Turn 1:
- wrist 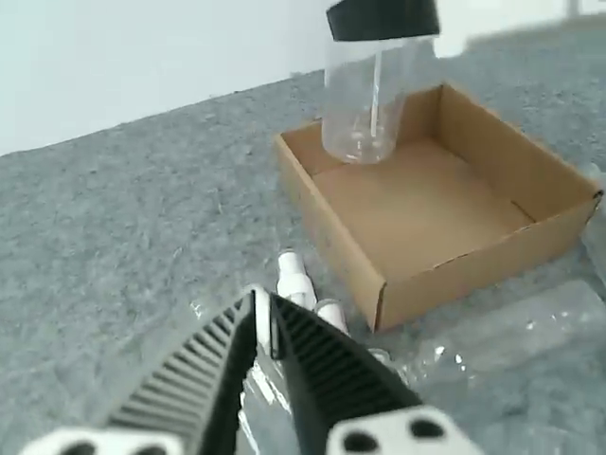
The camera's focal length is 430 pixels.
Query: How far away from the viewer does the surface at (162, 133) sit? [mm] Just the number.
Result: 492
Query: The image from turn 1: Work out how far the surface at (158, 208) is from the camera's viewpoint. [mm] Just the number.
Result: 390
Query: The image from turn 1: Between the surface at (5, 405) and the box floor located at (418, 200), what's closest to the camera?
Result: surface at (5, 405)
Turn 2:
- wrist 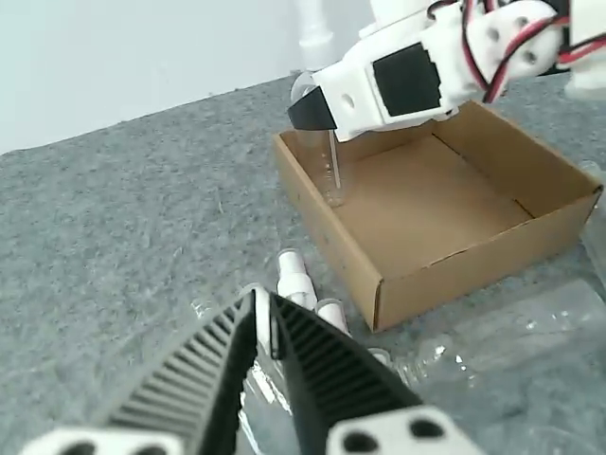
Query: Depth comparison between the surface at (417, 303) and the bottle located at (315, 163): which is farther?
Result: bottle located at (315, 163)
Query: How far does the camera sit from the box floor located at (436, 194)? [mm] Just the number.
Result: 362
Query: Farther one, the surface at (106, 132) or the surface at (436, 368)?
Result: surface at (106, 132)
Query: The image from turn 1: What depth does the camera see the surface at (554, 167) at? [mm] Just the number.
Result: 296
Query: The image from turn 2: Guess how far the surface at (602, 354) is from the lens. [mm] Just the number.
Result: 243
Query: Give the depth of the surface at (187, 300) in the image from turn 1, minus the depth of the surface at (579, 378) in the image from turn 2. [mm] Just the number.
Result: 73
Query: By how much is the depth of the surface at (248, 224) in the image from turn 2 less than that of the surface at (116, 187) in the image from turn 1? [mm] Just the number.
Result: 63
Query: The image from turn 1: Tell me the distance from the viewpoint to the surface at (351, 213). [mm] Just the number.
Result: 356
